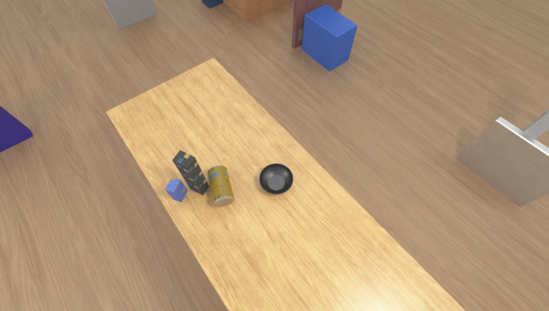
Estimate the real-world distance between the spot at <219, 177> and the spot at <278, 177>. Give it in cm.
20
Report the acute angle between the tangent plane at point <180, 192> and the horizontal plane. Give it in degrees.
90
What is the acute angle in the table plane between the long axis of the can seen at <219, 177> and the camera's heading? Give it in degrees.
16
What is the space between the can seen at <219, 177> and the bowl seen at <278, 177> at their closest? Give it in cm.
9
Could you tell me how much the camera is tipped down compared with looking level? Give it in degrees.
59
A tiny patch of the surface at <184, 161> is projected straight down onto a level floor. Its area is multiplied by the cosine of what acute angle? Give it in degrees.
1
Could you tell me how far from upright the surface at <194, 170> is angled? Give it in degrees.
0
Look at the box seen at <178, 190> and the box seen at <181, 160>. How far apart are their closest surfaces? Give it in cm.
1
